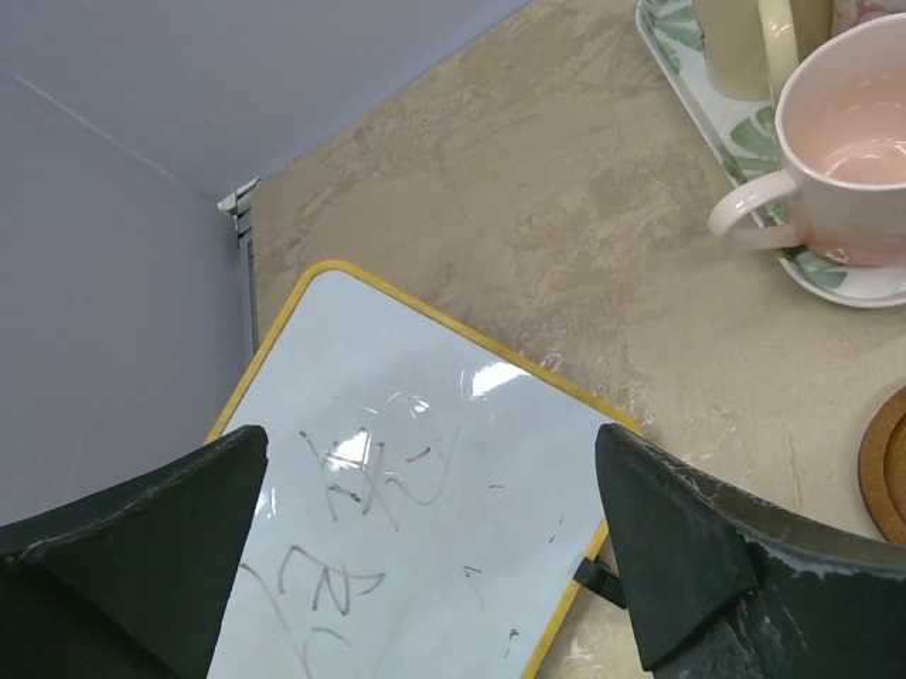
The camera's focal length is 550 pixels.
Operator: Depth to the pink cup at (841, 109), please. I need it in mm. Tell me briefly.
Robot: Looks like 280 mm.
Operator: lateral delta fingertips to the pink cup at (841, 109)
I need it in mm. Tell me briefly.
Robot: About 206 mm right.
